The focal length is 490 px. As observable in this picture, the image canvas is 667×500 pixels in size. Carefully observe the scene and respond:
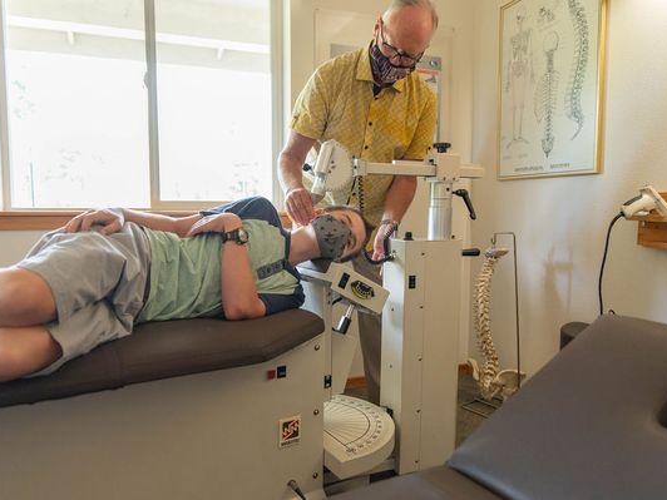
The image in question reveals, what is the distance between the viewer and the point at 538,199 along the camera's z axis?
2225mm

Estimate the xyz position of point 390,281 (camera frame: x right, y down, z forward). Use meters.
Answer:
(0.18, 0.10, 1.57)

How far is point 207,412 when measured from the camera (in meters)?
1.17

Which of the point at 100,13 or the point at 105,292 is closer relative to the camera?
the point at 105,292

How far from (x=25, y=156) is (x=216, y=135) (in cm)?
81

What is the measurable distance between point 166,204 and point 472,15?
6.17ft

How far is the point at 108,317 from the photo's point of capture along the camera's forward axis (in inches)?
42.8

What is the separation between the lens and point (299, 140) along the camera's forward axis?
1777 mm

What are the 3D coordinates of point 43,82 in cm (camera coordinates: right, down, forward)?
(-122, -71, 205)

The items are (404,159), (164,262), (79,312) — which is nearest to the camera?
(79,312)

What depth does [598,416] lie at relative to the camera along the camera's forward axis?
853mm

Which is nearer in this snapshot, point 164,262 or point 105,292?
point 105,292

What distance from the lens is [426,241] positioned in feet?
5.04

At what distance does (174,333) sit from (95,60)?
1.56 m

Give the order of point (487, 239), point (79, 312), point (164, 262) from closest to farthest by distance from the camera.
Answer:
point (79, 312) → point (164, 262) → point (487, 239)

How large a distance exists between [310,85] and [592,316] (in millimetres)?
1437

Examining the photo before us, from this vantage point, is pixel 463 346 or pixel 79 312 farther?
pixel 463 346

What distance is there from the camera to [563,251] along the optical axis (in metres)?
2.11

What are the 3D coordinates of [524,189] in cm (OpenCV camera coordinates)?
(89, -28, 230)

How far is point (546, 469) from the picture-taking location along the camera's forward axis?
0.82 m

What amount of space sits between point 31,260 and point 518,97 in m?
2.10

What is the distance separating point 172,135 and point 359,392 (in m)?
1.55

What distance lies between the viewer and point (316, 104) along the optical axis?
174cm
